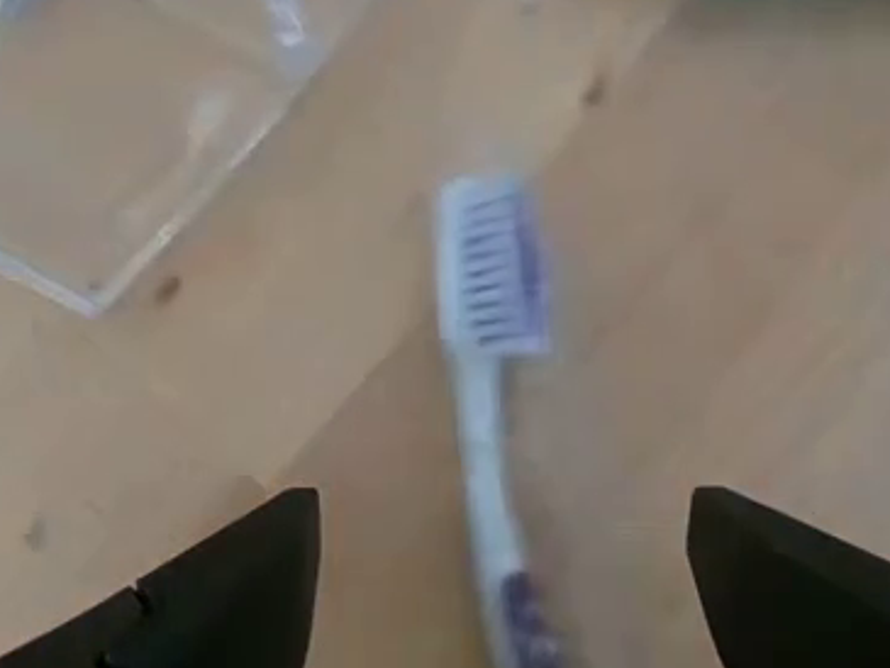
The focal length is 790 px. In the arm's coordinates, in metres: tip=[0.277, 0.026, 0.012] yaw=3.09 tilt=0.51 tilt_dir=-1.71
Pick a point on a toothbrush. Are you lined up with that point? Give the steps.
Toothbrush: at (496, 323)
Going straight down, the gripper lands at: (483, 511)
Offset right in the picture ≈ 0.001 m
Offset up in the picture ≈ 0.030 m
Picture right, in the arm's axes = (cos(yaw), sin(yaw)) = (cos(3.09), sin(3.09)) = (-0.999, 0.052)
Picture up, in the arm's axes = (-sin(yaw), cos(yaw)) = (-0.052, -0.999)
Move = offset right · picture right + offset up · picture up = 0.001 · (-0.999, 0.052) + 0.030 · (-0.052, -0.999) = (-0.003, -0.030) m
Goal = tip + move = (0.277, 0.026) + (-0.003, -0.030) = (0.274, -0.004) m
Distance to move = √((-0.003)² + (-0.030)²) = 0.030 m
Lined up (within 0.02 m)? 0.030 ≥ 0.02, so no
